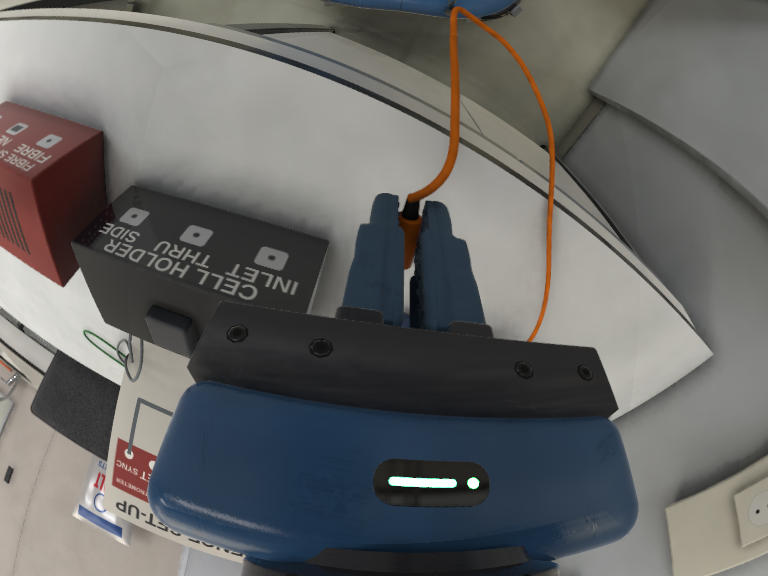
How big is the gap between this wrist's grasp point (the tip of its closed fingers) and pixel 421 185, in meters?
0.07

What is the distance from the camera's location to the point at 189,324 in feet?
0.64

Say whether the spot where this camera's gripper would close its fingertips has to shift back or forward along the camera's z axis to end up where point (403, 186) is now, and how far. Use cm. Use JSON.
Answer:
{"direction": "forward", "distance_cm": 6.4}

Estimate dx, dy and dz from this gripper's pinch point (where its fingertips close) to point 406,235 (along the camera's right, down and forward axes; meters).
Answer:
(-0.001, 0.007, -0.009)

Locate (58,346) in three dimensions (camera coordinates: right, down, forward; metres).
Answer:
(-0.804, 0.144, 0.508)

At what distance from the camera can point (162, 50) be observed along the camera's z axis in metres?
0.14

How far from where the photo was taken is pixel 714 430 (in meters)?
0.29

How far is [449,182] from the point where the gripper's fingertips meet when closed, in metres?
0.08

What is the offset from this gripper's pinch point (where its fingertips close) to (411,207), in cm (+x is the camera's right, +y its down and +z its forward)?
(0.1, -0.4, -1.6)

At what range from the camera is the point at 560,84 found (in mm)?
823

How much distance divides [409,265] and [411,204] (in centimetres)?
3.2

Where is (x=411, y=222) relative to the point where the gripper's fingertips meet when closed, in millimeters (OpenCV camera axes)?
(1, 2, -13)

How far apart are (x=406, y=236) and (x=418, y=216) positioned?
0.034 ft

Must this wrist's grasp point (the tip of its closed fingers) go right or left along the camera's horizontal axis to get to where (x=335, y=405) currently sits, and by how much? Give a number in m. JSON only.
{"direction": "left", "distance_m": 0.019}

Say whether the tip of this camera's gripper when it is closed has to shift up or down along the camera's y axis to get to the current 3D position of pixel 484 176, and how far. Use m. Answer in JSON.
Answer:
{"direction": "up", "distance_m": 0.044}

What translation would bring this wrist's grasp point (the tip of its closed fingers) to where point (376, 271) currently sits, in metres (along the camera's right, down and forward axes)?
(-0.013, 0.025, -0.053)

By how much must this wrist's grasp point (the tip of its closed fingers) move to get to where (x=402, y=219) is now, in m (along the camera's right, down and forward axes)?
(-0.003, 0.001, -0.012)

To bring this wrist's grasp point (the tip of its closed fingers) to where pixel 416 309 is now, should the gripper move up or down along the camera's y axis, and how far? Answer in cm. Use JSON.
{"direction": "down", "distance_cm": 3.8}

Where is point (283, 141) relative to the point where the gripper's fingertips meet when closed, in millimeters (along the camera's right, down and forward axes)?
(-78, -67, 45)
